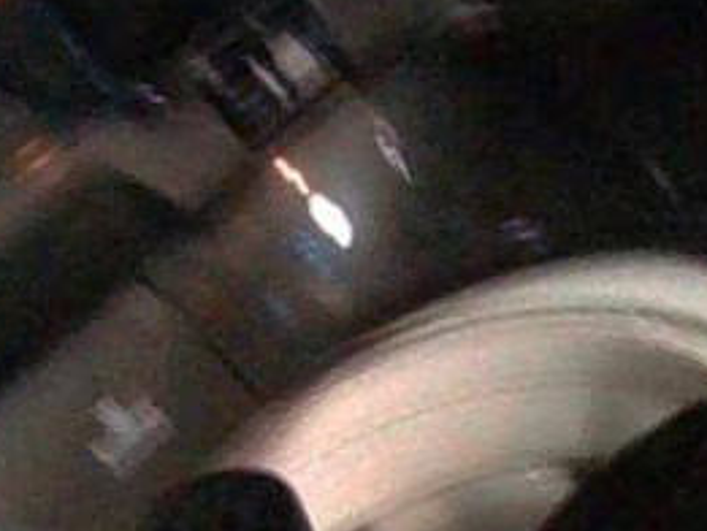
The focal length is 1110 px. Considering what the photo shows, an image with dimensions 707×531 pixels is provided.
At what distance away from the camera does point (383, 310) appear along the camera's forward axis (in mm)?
436

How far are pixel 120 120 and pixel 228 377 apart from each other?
103 millimetres

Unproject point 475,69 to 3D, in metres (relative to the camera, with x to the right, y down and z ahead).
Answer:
(0.044, -0.069, 0.405)

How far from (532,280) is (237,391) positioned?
12.3cm

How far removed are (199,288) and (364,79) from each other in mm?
96

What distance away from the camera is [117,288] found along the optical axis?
39.2 cm

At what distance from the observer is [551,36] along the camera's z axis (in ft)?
1.259

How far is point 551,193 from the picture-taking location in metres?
0.414

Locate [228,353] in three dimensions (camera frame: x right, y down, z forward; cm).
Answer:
(-4.7, 3.4, 41.7)

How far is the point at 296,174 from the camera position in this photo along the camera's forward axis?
407 mm

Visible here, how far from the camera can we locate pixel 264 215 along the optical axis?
16.04 inches

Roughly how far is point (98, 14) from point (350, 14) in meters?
0.086

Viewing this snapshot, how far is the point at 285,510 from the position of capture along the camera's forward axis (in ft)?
0.287

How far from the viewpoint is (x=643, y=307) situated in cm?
42.2

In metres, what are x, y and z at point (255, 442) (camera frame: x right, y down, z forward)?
(-0.038, 0.070, 0.424)

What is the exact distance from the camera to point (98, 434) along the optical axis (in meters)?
0.399

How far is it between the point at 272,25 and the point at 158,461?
16.4 centimetres
